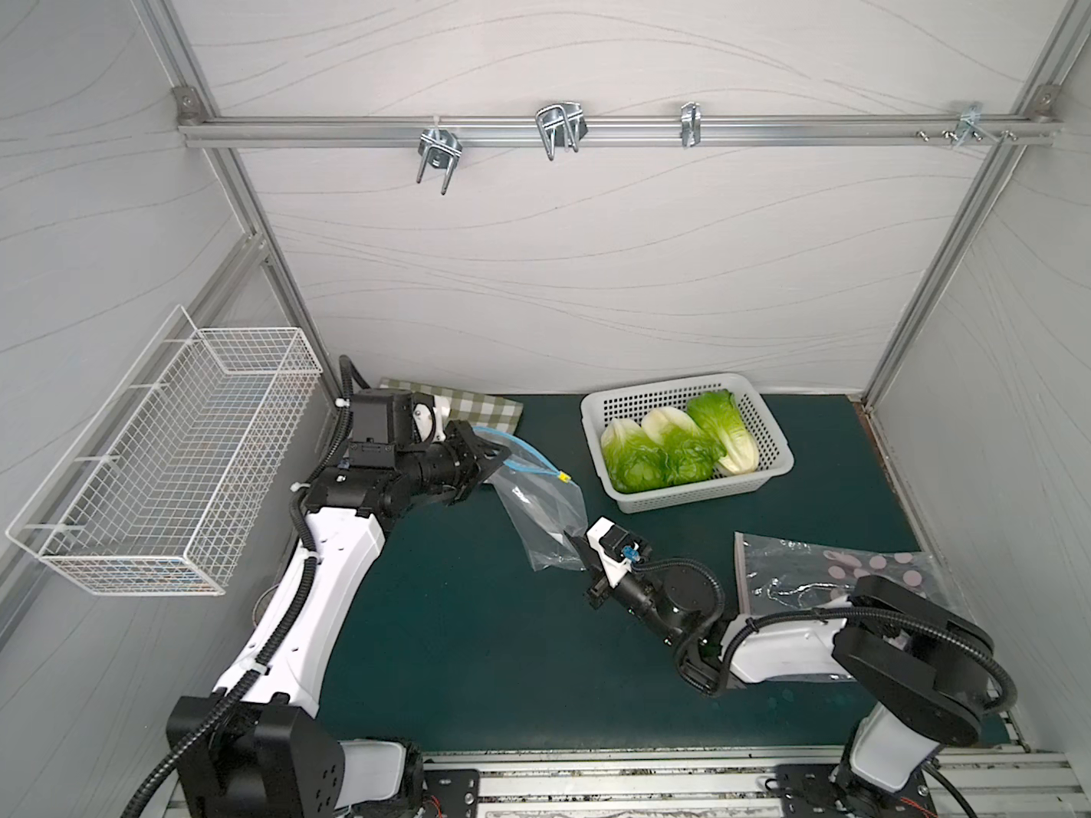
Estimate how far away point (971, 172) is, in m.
0.899
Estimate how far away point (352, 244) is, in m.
0.988
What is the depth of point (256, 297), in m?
1.001
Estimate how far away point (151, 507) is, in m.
0.677
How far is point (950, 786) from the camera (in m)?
0.729
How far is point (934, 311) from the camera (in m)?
1.064
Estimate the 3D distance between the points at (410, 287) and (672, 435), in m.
0.562
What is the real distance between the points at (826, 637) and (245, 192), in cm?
102.6
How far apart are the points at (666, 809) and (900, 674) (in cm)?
43.4
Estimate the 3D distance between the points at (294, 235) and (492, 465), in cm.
60.3
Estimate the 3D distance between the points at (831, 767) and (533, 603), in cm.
49.6
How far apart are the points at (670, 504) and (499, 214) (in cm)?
58.9
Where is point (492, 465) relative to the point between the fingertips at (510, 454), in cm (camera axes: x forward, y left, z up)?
-6.2, 1.4, -1.4
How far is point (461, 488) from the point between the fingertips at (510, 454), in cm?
10.0
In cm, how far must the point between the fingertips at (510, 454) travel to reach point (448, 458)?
11.6
